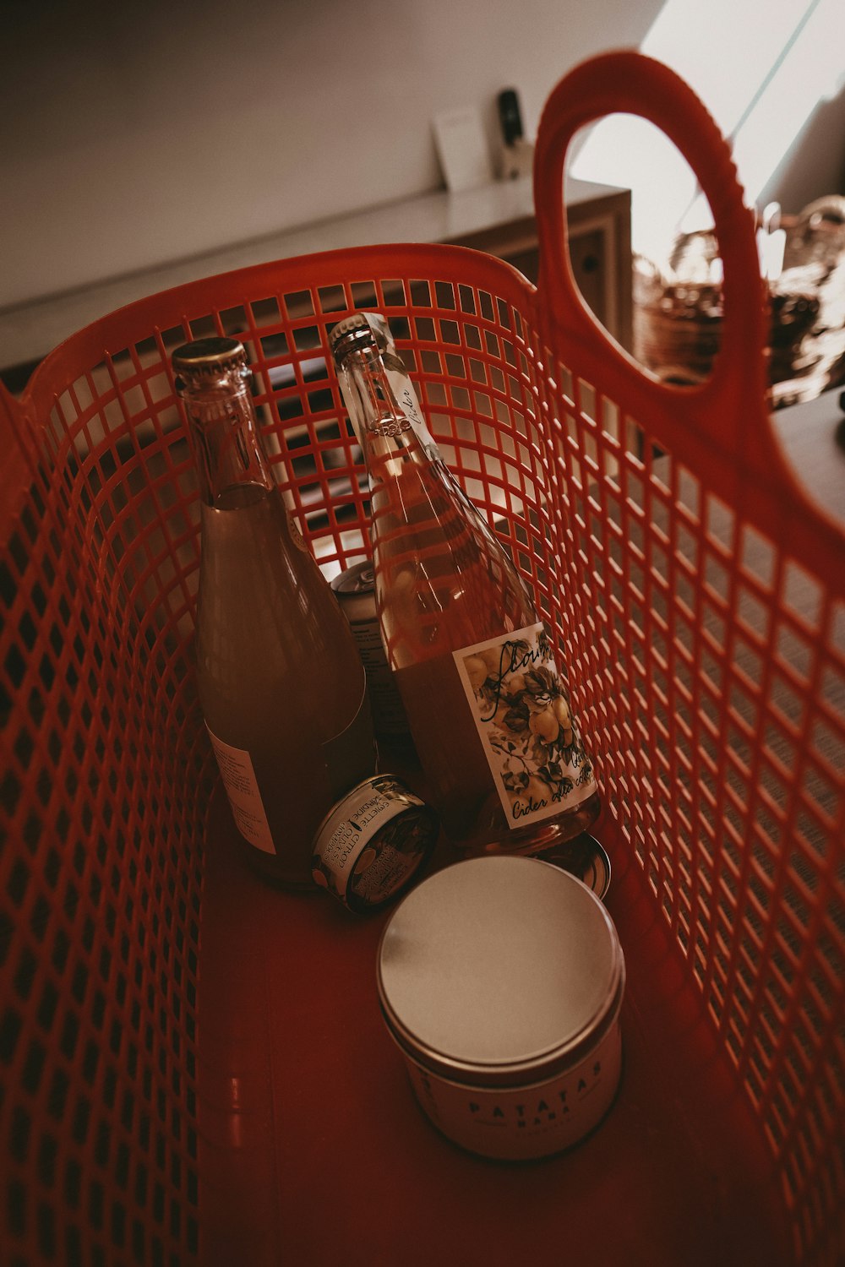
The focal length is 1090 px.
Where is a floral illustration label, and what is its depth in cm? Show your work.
Position in the image: (526, 726)
Edges: (498, 638), (553, 815)
Apparent span = √((553 - 498)² + (815 - 638)²) = 185 px
True span ≈ 8.2 cm
Depth = focal length · true span / apparent span = 1090 · 8.2 / 185 = 48.3 cm
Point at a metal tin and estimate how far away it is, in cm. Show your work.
Position in the image: (504, 1005)
Edges: (477, 858), (535, 1157)
Apparent span = √((535 - 477)² + (1157 - 858)²) = 305 px
True span ≈ 11.1 cm
Depth = focal length · true span / apparent span = 1090 · 11.1 / 305 = 39.7 cm
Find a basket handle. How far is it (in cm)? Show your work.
Position in the image: (735, 248)
Edges: (594, 58), (754, 469)
Apparent span = √((754 - 594)² + (469 - 58)²) = 441 px
True span ≈ 13.1 cm
Depth = focal length · true span / apparent span = 1090 · 13.1 / 441 = 32.4 cm
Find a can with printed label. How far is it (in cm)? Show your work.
Position in the image: (374, 843)
Edges: (336, 896), (410, 791)
Apparent span = √((410 - 336)² + (896 - 791)²) = 128 px
True span ≈ 5.8 cm
Depth = focal length · true span / apparent span = 1090 · 5.8 / 128 = 49.4 cm
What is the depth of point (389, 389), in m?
0.517
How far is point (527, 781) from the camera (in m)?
0.477
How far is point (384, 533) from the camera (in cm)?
58.7
